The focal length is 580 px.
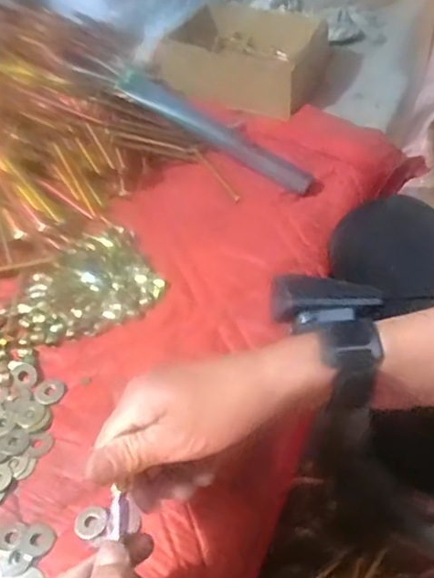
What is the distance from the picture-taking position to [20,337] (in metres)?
0.50

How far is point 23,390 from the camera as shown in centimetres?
47.2

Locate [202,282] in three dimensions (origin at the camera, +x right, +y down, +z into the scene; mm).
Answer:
(-13, -6, 532)

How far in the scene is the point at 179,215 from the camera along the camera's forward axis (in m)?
0.60

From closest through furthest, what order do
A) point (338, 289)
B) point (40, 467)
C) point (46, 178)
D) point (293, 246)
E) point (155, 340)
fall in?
point (338, 289), point (40, 467), point (155, 340), point (293, 246), point (46, 178)

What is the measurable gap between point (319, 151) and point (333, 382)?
369 millimetres

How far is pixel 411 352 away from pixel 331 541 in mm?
535

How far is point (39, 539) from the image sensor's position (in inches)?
15.38

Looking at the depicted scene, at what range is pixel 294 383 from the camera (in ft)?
1.07

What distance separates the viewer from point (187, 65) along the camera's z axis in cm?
73.0

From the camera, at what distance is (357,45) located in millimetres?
817

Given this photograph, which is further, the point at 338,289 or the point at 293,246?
the point at 293,246

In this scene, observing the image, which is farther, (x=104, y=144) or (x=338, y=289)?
(x=104, y=144)

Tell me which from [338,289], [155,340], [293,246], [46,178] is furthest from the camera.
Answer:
[46,178]

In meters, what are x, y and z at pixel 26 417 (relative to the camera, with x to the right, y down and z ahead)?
(-0.145, 0.098, 0.451)

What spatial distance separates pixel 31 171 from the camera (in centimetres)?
61.5

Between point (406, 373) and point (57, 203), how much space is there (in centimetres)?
40.4

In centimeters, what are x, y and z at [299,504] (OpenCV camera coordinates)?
(11.6, 30.4, 82.5)

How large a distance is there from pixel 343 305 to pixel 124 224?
29.6 cm

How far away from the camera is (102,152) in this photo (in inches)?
24.90

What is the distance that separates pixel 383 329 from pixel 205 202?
12.44 inches

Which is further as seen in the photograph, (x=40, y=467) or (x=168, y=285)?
(x=168, y=285)

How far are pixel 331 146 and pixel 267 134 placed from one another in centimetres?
8.2
